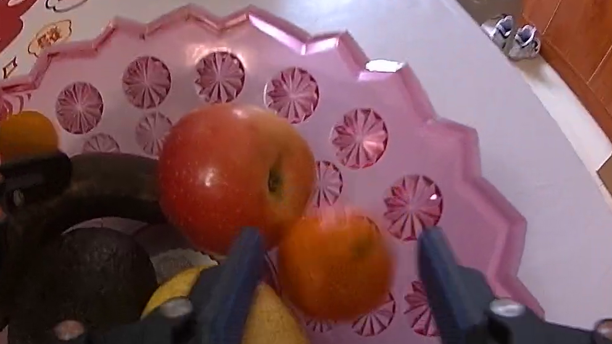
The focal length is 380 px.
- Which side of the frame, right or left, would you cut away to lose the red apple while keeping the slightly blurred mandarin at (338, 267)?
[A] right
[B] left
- [B]
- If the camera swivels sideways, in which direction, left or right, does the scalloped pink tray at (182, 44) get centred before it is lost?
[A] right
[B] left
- [B]
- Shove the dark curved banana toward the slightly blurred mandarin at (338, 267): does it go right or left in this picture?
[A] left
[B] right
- [B]
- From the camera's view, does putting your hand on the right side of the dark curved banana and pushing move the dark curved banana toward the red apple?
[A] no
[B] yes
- [A]
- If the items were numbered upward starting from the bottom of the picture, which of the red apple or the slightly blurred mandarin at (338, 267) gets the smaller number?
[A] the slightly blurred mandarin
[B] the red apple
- [A]
